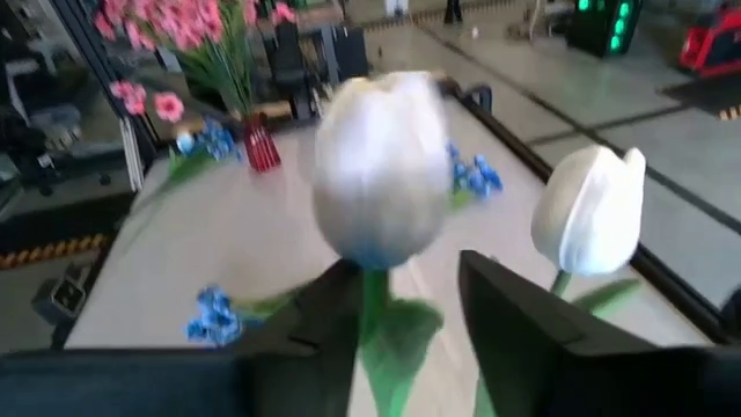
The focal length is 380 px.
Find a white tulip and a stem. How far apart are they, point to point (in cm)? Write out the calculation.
White tulip: at (384, 172), depth ≈ 8.8 cm
Stem: at (376, 291), depth ≈ 10.7 cm
Gap across the image ≈ 3.2 cm
Depth gap = 10.7 - 8.8 = 1.9 cm
Total distance = √(gap across the image² + depth gap²) = √(3.2² + 1.9²) = 3.7 cm
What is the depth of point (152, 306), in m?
0.519
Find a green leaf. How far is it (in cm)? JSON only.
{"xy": [395, 346], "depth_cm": 11.1}
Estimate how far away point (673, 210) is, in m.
1.701
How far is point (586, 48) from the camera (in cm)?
328.3
